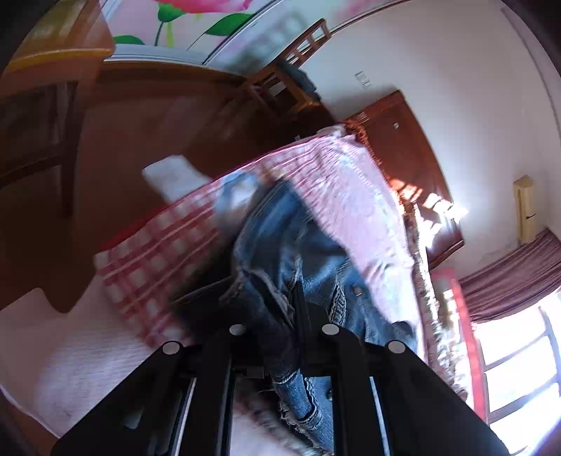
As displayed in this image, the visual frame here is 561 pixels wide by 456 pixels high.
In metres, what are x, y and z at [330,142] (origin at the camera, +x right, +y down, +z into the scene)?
(0.150, -0.274, 0.584)

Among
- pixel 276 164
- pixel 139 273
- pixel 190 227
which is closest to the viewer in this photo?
pixel 139 273

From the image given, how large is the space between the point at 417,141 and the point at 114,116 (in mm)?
2124

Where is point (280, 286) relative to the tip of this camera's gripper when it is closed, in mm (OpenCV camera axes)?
(0, -7, -16)

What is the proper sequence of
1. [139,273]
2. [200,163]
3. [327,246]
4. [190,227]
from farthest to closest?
[200,163] > [327,246] > [190,227] > [139,273]

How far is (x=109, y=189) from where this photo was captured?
0.475 meters

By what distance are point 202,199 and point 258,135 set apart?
1.325 meters

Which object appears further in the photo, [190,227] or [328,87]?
[328,87]

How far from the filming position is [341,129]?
116.8 centimetres

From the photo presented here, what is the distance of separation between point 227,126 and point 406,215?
141.8 cm

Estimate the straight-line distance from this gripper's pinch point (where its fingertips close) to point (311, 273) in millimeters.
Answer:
28

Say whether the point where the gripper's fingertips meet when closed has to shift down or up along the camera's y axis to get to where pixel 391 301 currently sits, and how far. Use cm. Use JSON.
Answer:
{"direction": "down", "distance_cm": 11.2}

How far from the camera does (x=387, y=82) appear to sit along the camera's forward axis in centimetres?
137.1

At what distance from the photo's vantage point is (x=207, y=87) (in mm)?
1072

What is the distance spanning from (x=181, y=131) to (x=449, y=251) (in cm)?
262.3

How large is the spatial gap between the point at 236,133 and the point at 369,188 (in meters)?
0.783

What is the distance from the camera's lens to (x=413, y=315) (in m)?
0.680

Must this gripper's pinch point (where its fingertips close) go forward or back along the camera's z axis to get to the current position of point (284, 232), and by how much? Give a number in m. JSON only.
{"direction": "forward", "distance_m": 0.023}

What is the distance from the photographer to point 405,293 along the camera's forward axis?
2.170 ft

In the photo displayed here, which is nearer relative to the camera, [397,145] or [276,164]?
[276,164]

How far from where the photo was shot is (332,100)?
5.323ft

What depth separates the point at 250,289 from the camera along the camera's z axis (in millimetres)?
100

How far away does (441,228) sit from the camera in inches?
70.73

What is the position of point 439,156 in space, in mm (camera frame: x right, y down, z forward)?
(1514, -754, 1533)

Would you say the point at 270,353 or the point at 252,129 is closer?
the point at 270,353

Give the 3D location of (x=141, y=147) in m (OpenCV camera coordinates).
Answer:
(-0.495, -0.313, 0.606)

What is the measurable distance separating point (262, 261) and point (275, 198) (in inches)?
2.59
